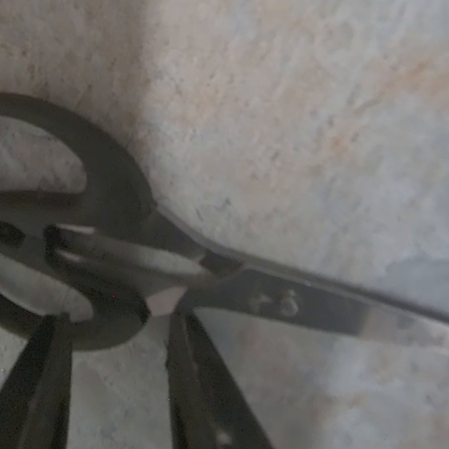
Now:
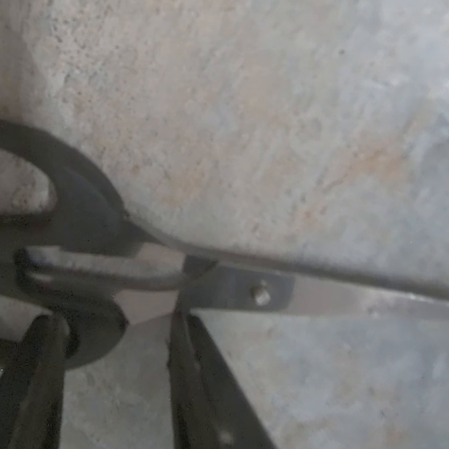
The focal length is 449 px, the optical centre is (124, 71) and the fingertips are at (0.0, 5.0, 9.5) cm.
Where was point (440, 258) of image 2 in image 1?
out of view
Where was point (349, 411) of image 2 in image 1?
[387, 389]
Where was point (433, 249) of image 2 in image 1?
out of view
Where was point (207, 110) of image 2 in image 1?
[220, 14]
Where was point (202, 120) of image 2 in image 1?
[216, 26]
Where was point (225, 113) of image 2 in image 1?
[240, 17]
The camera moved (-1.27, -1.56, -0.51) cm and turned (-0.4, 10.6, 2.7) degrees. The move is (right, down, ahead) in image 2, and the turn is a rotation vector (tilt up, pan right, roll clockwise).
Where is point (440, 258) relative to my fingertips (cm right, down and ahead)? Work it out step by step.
Match in image 1: out of view, so can't triangulate
Depth by eye ≈ 7.9 cm
Right of the camera ≈ 5.6 cm
Down from the camera ≈ 3.1 cm
Offset = (right, down, depth) - fingertips = (5.6, 3.1, 7.9) - (0.0, 5.0, 9.5) = (5.6, -1.9, -1.6) cm
Between the fingers? no
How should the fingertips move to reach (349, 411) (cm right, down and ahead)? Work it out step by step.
Match in image 1: (387, 389)
Lens distortion: small
With the camera's turn undone = (387, 389) rotated by (0.4, -10.6, -2.7) degrees = (297, 348)
Shift in y = 348 - 411 = -63 px
Pixels from centre = 348 - 71 = 277 px
Depth = (focal length × move down - pixels from centre × move ahead) / shift = (449 × (-1.56) - 277 × (-0.51)) / (-63) = (-700.44 - (-141.27)) / (-63) = -559.17 / (-63) = 8.9 cm
Right of the camera ≈ 4.5 cm
Down from the camera ≈ 6.3 cm
Offset = (right, down, depth) - fingertips = (4.5, 6.3, 8.9) - (0.0, 5.0, 9.5) = (4.5, 1.3, -0.6) cm
Between the fingers? maybe
